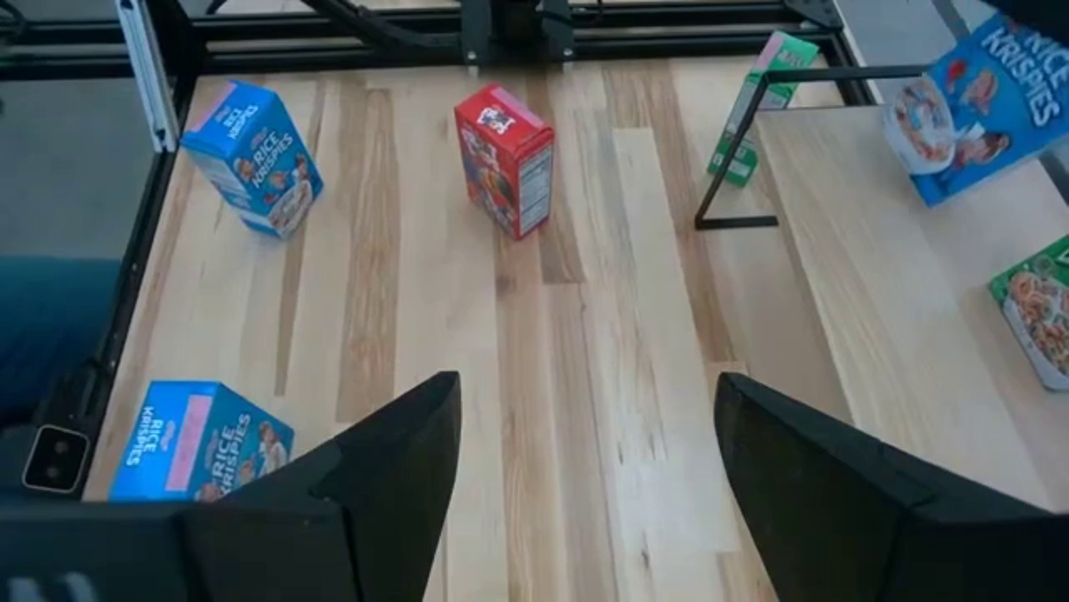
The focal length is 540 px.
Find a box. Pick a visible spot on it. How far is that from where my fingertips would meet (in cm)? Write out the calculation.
Where the fingertips would meet: at (592, 396), depth ≈ 10.9 cm
Box: at (243, 142), depth ≈ 41.6 cm
Ahead = object depth - fingertip depth = 41.6 - 10.9 = 30.7 cm
Right of the fingertips ≈ -24.2 cm
Down from the fingertips ≈ -14.4 cm
Distance = √(ahead² + right² + down²) = √(30.7² + (-24.2)² + (-14.4)²) = 41.7 cm
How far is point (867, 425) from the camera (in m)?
0.30
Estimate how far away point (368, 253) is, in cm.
51.2
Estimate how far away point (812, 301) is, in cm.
33.4
